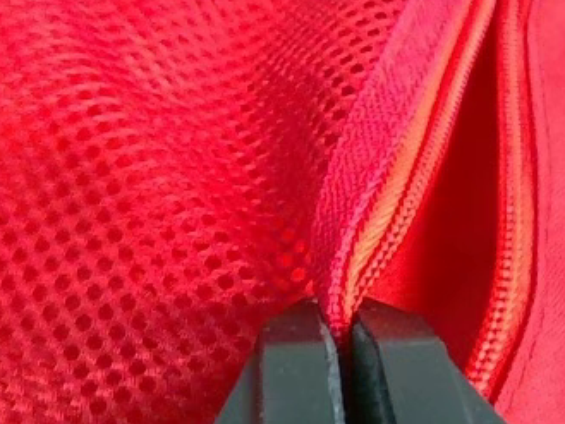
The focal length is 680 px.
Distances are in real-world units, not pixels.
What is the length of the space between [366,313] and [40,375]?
0.050 m

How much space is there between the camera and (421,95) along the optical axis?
10.6 cm

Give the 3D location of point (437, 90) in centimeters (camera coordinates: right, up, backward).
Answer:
(2.5, 1.9, -11.1)

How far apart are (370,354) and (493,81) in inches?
2.63

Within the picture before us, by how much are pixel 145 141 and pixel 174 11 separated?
0.100ft

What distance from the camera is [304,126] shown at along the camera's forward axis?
0.111m

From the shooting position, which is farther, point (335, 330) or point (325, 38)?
point (325, 38)

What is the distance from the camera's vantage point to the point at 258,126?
117mm

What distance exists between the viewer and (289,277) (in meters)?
0.103

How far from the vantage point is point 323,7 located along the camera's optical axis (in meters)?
0.125

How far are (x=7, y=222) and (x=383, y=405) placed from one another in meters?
0.072

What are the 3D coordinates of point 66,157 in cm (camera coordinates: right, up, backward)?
(-3.6, 0.9, -11.4)

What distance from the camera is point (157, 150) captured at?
11.4 centimetres

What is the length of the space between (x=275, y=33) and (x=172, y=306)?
0.055 metres

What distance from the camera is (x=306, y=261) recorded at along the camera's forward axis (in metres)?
0.102

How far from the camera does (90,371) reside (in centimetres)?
10.0

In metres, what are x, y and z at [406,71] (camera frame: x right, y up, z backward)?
(0.019, 0.022, -0.109)

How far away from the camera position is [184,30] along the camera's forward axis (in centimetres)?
12.9
